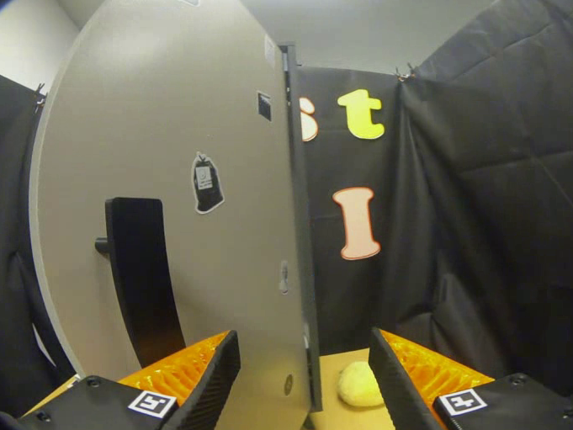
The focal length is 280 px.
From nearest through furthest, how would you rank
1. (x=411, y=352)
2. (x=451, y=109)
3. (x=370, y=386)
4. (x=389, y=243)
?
(x=411, y=352) → (x=370, y=386) → (x=451, y=109) → (x=389, y=243)

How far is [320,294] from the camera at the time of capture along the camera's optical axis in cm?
103.4

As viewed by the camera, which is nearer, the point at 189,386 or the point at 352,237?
the point at 189,386

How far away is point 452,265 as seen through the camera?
0.999m

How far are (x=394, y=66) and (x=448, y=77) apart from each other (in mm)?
591

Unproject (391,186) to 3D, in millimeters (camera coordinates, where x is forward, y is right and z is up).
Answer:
(1175, 484, 153)

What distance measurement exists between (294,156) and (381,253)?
0.841 metres

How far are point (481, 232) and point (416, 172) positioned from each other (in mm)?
490

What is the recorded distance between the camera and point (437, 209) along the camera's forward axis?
1097 millimetres

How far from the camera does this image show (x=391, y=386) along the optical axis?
0.090m

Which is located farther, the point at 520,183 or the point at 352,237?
the point at 352,237

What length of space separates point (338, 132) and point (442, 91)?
0.539 meters

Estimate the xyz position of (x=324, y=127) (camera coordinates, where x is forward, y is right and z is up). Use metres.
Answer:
(1.148, 0.166, 0.447)

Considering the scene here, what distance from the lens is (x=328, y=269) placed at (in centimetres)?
105.2

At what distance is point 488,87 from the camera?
0.649 metres

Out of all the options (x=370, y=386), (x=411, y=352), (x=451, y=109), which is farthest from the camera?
(x=451, y=109)

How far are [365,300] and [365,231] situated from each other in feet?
1.127

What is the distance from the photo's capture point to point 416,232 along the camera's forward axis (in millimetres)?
1139

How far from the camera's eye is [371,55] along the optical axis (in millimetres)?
1322

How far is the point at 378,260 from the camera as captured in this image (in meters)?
1.117

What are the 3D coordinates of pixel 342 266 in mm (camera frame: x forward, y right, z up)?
(1069, 226, -238)

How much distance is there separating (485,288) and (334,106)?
1118mm

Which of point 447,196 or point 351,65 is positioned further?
point 351,65
